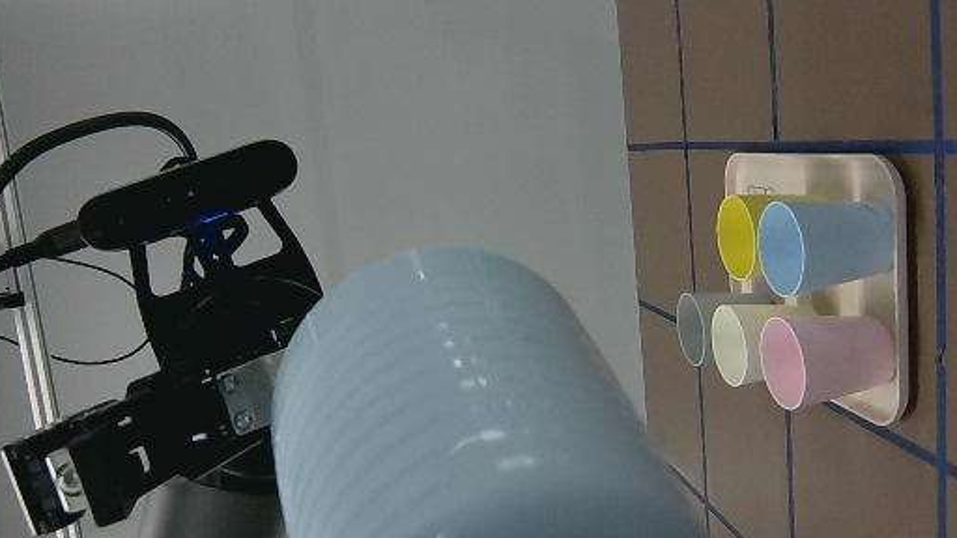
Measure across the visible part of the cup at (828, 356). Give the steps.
True size ≈ 6.4 cm
Edges: (827, 318), (830, 398)
Size in the image = sqrt((830 - 827)^2 + (398 - 318)^2) = 80 px
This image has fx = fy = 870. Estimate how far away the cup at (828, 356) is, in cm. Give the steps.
Distance = focal length * true size / size in the image = 870 * 6.4 / 80 = 69.6 cm
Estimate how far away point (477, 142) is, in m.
2.283
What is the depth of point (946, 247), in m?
0.619
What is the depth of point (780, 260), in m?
0.695
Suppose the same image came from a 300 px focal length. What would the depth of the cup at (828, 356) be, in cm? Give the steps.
Distance = focal length * true size / size in the image = 300 * 6.4 / 80 = 24.0 cm
